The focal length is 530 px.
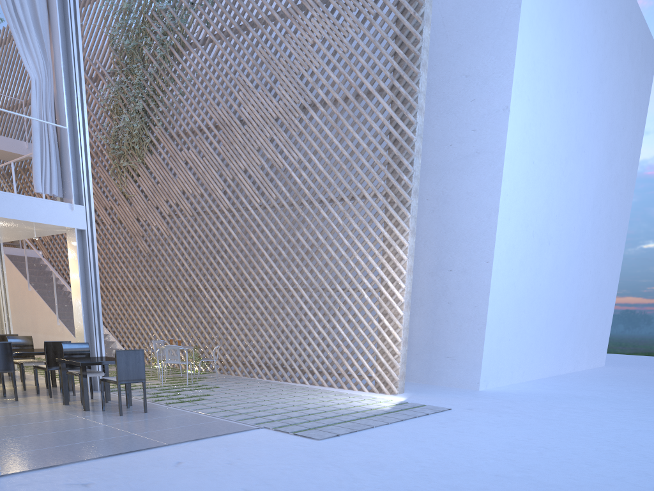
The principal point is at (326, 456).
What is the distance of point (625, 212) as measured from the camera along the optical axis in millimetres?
8099

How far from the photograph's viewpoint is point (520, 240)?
5.31 m

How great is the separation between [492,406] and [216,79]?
414 cm

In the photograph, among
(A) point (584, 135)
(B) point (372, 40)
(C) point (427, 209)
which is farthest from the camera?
(A) point (584, 135)

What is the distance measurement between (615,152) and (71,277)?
7209mm

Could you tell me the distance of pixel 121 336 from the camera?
6716mm

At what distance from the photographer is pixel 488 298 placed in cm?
502

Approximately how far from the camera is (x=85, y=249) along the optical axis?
402 cm

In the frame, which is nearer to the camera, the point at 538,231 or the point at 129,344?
the point at 538,231

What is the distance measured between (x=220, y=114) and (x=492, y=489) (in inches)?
193

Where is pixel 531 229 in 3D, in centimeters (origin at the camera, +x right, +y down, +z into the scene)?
(213, -237, 547)

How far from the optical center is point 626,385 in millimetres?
6196

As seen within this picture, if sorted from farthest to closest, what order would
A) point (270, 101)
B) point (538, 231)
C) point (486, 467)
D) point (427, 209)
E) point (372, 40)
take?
point (538, 231), point (427, 209), point (270, 101), point (372, 40), point (486, 467)

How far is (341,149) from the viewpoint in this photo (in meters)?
4.52

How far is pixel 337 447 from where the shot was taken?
9.12 feet

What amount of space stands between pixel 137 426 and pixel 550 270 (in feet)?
17.0

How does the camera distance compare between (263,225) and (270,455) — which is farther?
(263,225)

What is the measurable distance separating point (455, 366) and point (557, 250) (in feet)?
7.17

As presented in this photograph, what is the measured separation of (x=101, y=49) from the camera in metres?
5.98

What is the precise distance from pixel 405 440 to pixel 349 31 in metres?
3.62

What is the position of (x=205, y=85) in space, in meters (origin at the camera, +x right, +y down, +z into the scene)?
(-1.21, -3.71, 5.26)

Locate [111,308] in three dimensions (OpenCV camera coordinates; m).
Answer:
(-2.74, -1.89, 6.68)

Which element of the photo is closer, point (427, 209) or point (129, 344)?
point (427, 209)
